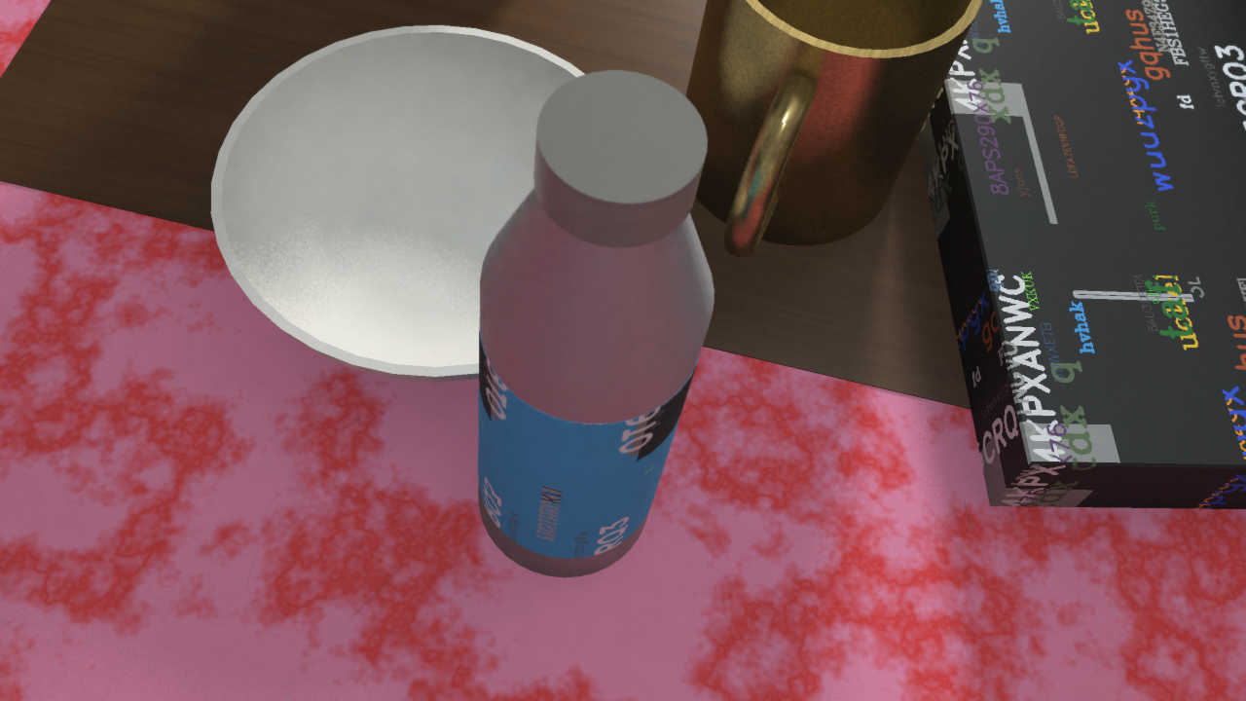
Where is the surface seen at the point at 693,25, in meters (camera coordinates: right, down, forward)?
(0.026, -0.119, 0.446)

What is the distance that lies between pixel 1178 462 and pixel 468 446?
0.656 ft

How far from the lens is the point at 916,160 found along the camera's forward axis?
42.4 cm

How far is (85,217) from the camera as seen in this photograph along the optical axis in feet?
1.24

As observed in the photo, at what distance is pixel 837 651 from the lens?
332 mm

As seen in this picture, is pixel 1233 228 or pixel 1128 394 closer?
pixel 1128 394

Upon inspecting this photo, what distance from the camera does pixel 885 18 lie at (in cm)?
39.7

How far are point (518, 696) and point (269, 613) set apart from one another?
0.07 meters

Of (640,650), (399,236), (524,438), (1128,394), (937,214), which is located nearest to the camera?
(524,438)

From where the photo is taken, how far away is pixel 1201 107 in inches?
16.11

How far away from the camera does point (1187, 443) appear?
1.120 feet

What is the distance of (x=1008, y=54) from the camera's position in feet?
1.35

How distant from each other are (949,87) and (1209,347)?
0.12 metres

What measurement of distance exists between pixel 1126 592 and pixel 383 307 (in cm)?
23.4

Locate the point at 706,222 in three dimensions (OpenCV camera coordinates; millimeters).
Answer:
(28, -42, 401)

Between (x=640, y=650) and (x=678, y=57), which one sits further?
(x=678, y=57)

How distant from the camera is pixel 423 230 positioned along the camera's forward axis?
0.38m

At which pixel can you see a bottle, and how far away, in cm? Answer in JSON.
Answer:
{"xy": [591, 324], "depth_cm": 23.0}

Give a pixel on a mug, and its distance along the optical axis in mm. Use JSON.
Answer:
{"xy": [836, 101], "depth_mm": 340}
